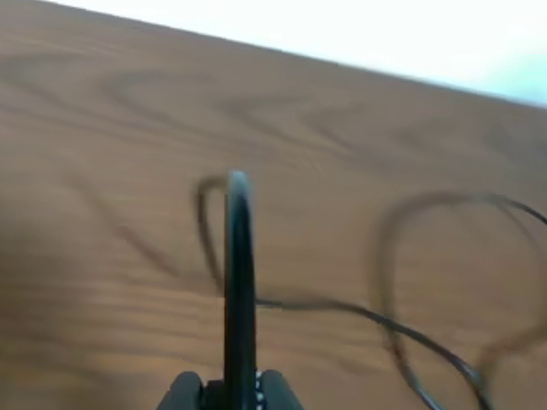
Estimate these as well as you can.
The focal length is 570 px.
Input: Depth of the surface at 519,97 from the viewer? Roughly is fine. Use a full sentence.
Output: The depth of the surface at 519,97 is 762 mm.
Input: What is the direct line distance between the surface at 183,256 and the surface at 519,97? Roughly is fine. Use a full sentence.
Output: The segment joining the surface at 183,256 and the surface at 519,97 has a length of 553 mm.
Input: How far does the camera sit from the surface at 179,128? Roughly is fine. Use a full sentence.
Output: The distance from the camera to the surface at 179,128 comes out to 478 mm.
